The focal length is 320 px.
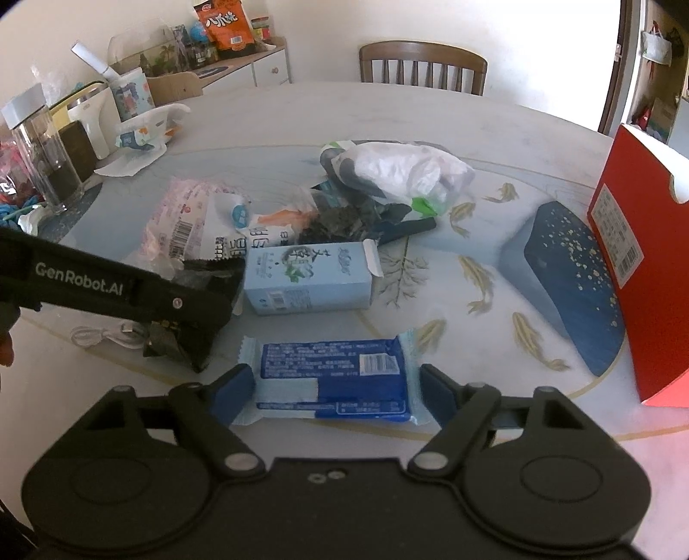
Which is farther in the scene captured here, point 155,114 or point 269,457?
point 155,114

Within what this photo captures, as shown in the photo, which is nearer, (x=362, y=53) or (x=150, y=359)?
(x=150, y=359)

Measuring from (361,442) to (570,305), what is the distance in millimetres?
173

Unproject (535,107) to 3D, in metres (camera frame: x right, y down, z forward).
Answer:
(0.777, -0.737, 0.928)

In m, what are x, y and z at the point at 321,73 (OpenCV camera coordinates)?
(-0.064, -0.875, 1.050)

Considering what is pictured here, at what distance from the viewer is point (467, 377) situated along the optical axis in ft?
0.54

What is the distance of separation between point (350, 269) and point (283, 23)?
49.79 inches

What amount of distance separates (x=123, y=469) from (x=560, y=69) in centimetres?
144.3

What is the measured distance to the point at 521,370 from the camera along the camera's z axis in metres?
0.16

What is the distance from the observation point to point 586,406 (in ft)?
0.46

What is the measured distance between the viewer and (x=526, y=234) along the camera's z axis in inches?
9.18

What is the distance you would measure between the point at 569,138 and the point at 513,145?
16.8cm

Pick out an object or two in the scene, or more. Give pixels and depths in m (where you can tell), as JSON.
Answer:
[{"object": "light blue carton", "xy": [309, 278], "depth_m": 0.173}, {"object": "red box", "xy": [637, 258]}, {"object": "blue tissue pack", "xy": [334, 374], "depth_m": 0.139}, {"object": "crumpled plastic bag", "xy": [395, 168], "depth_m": 0.173}, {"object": "white cable", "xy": [103, 336]}]

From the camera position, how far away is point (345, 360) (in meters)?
0.14

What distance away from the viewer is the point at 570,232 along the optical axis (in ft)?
0.77

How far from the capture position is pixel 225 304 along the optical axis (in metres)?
0.17

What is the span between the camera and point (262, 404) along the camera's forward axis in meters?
0.13

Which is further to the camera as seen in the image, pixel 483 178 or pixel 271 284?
pixel 483 178
